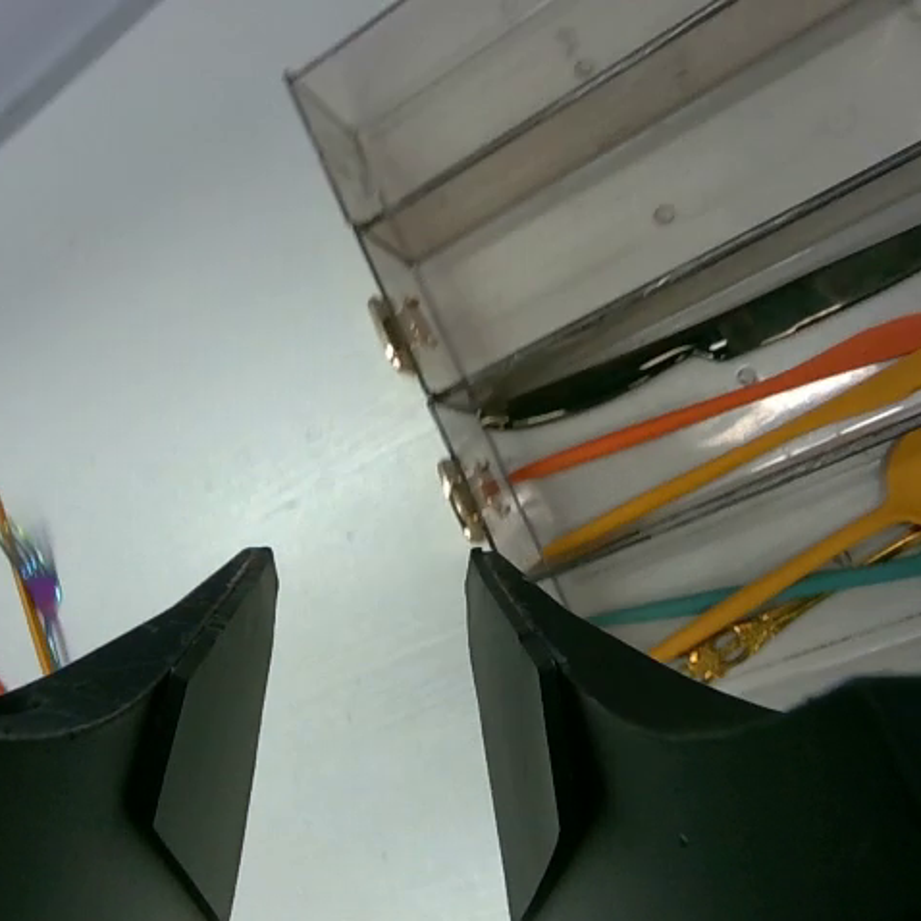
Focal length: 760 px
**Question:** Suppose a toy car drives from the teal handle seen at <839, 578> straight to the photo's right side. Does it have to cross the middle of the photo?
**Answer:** no

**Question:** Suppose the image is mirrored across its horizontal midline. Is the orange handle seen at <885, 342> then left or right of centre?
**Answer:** right

